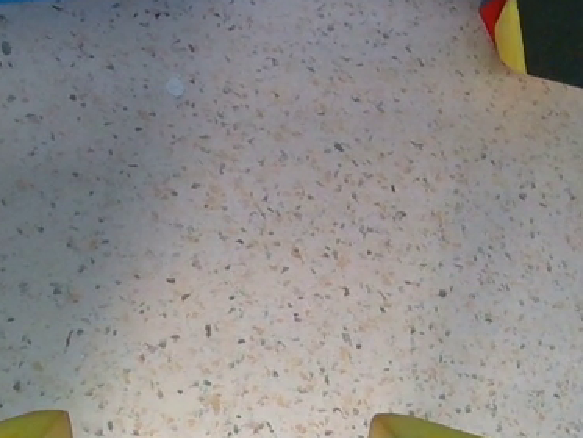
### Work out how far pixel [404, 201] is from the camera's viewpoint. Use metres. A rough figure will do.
About 0.27m.

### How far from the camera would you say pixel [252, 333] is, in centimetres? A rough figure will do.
About 22cm.

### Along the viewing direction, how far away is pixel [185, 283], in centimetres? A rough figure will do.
About 21cm.

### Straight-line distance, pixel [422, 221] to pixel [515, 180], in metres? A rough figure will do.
About 0.06m.

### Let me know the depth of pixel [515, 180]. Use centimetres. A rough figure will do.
About 30cm.

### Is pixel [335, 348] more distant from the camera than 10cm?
Yep.

